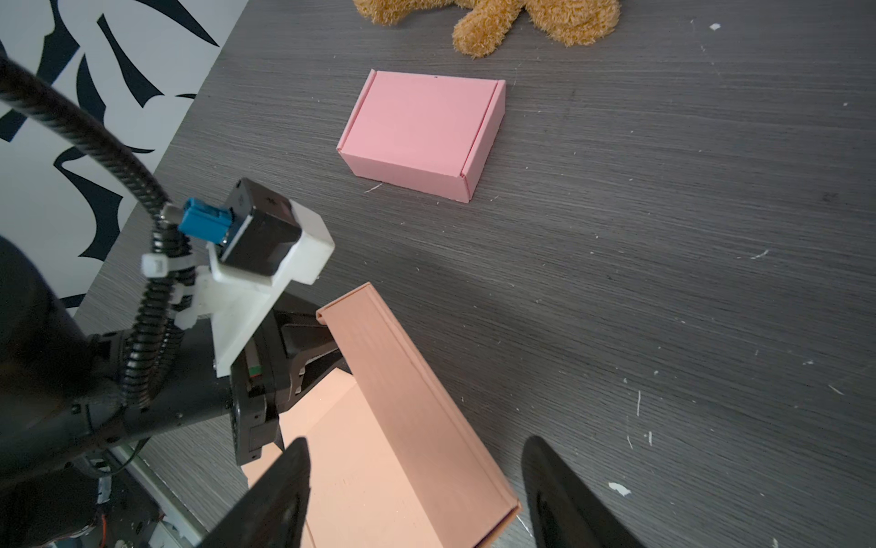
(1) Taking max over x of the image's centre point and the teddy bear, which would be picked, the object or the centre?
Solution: the object
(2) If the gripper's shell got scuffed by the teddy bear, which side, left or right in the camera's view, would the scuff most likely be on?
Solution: right
